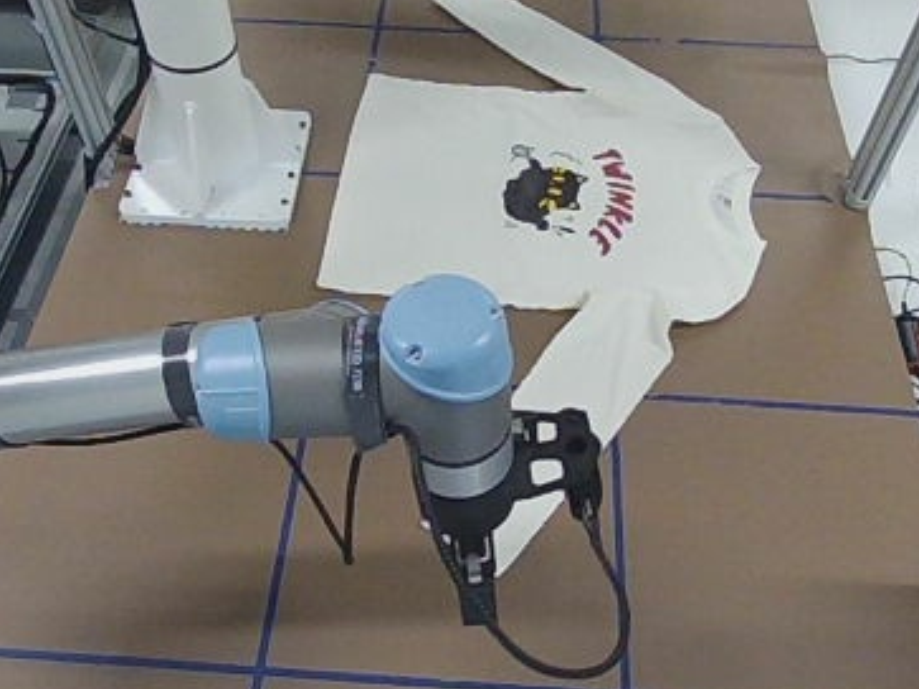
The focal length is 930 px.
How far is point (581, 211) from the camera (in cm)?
142.9
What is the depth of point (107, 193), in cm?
144.9
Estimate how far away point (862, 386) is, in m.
1.247
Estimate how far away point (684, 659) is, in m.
1.033
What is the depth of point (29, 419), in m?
0.712
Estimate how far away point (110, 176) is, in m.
1.454
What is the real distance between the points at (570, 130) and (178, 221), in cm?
65.0
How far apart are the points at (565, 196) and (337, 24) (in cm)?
59.6
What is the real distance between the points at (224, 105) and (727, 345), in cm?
78.5
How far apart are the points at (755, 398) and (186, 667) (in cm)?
78.6
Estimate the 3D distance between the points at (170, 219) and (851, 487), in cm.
102.4
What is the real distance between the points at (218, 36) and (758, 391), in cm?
86.2
